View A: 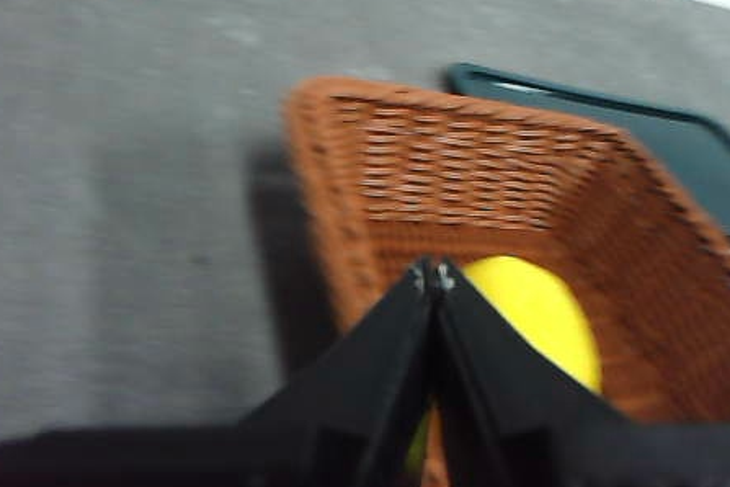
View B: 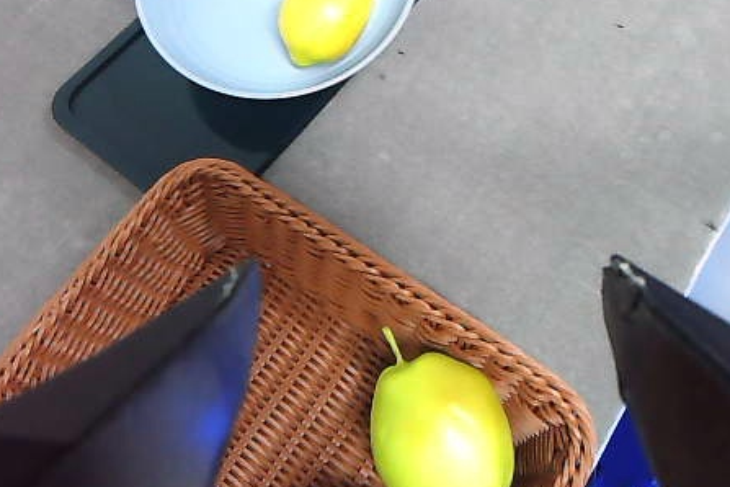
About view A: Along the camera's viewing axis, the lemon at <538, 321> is 24cm out.
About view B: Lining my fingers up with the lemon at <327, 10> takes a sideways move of 7cm left.
